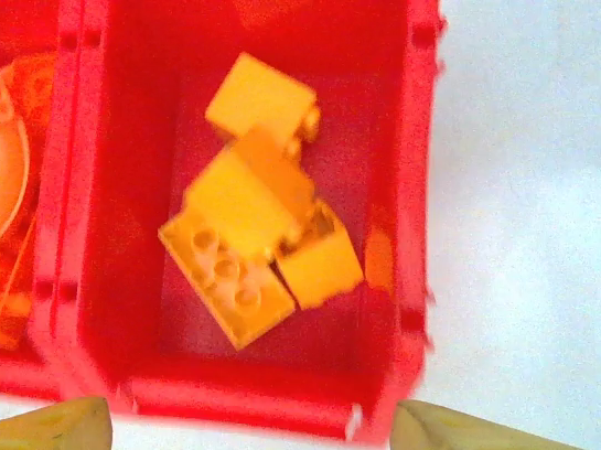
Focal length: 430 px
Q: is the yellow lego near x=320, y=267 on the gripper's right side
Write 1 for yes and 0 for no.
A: 1
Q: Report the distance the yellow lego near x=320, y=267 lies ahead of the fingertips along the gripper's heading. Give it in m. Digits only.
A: 0.09
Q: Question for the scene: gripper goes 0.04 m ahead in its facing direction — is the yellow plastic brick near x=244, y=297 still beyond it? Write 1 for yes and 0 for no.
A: 1
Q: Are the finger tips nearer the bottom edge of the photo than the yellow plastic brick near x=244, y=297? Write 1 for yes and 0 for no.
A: 1
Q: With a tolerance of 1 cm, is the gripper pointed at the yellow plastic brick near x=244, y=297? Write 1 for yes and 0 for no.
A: 0
